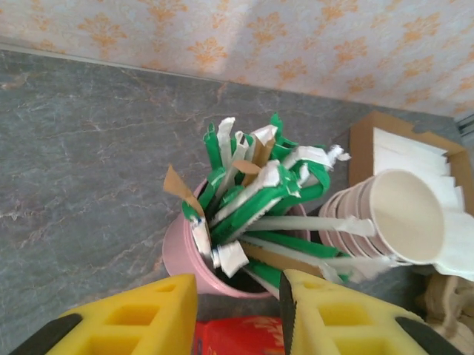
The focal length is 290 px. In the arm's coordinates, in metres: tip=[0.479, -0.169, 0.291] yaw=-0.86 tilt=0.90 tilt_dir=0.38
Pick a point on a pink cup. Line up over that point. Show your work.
Pink cup: pixel (185, 249)
Where the gripper would land: (148, 293)
Error right in the image: about 0.013 m
Error up in the image: about 0.031 m
Image right, in the arm's axes = (cos(yaw), sin(yaw)) = (cos(-0.86), sin(-0.86)) = (0.652, -0.758)
Image up, in the arm's axes = (-sin(yaw), cos(yaw)) = (0.758, 0.652)
Move = error right * image right + error up * image up = 0.013 * (0.652, -0.758) + 0.031 * (0.758, 0.652) = (0.032, 0.010) m
New position = tip + move = (0.479, -0.169) + (0.032, 0.010) = (0.511, -0.159) m
Length of the move = sqrt(0.032^2 + 0.010^2) = 0.034 m
Lined up before the move (within 0.02 m)? 0.034 >= 0.02, so no
